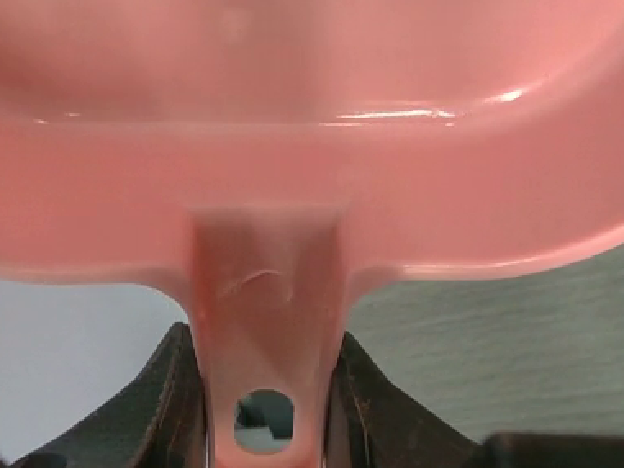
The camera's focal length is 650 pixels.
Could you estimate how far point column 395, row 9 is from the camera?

Maybe 10.5 centimeters.

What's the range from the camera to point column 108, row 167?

Close to 11.3 centimeters.

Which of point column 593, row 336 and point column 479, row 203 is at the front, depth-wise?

Point column 479, row 203 is closer.

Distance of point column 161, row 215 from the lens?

10.7 centimeters or so.

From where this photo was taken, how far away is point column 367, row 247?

Maybe 10.2 centimeters.

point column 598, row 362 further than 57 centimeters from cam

no

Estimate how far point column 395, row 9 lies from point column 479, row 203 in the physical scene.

I get 3.4 centimeters.

